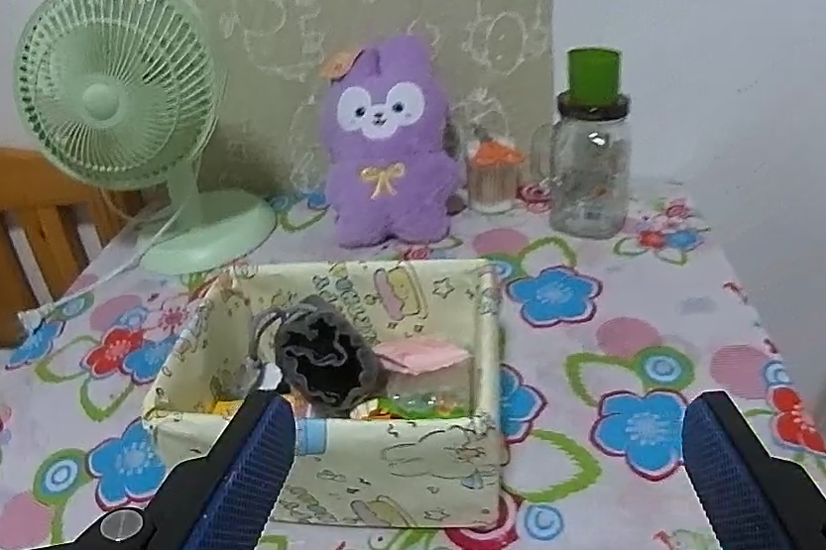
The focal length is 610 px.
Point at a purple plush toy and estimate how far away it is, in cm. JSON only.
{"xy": [384, 121], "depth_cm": 60.8}
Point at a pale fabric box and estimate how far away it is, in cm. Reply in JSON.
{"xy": [356, 470], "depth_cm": 29.6}
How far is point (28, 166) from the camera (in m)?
0.69
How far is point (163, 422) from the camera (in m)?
0.28
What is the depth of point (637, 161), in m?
0.73
